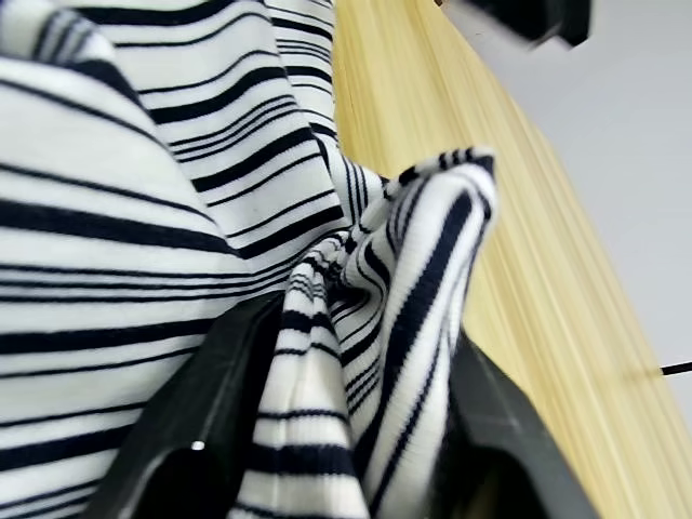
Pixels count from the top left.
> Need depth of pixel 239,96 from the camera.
103 millimeters
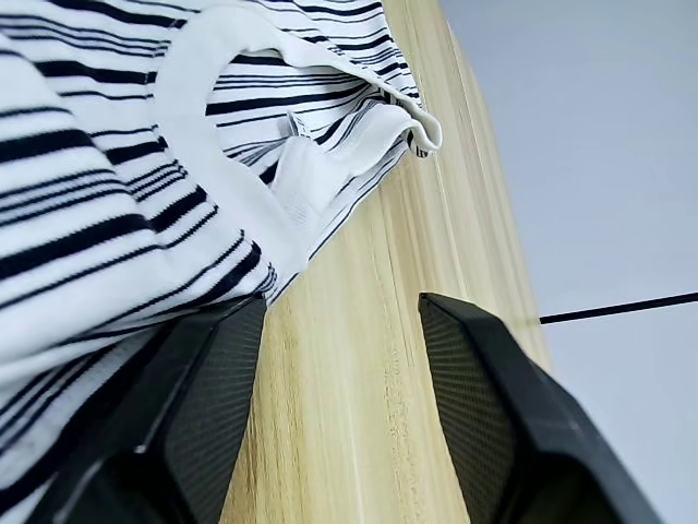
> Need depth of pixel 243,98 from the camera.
135 millimeters
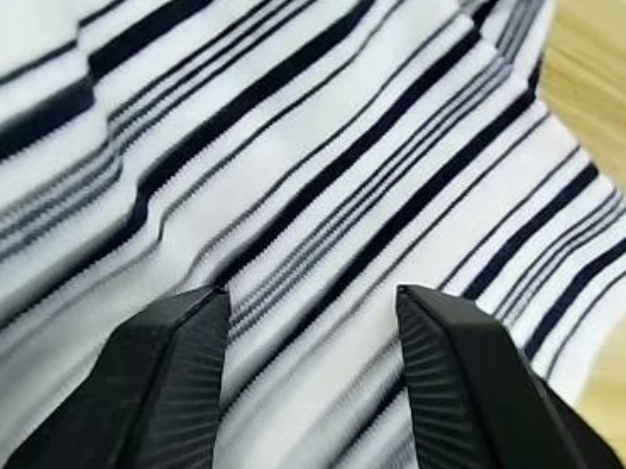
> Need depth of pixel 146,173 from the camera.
113 millimeters
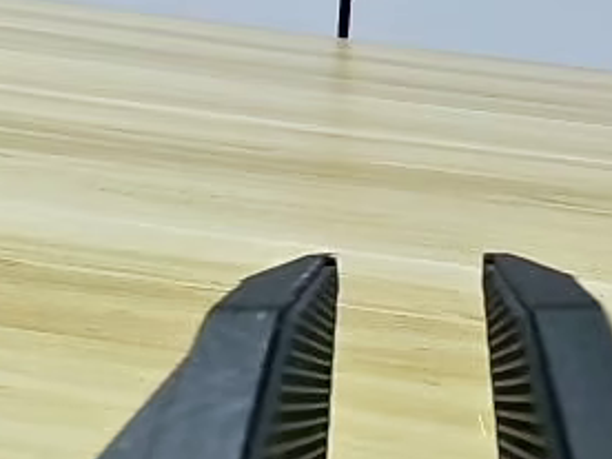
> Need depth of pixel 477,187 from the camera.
347 millimeters
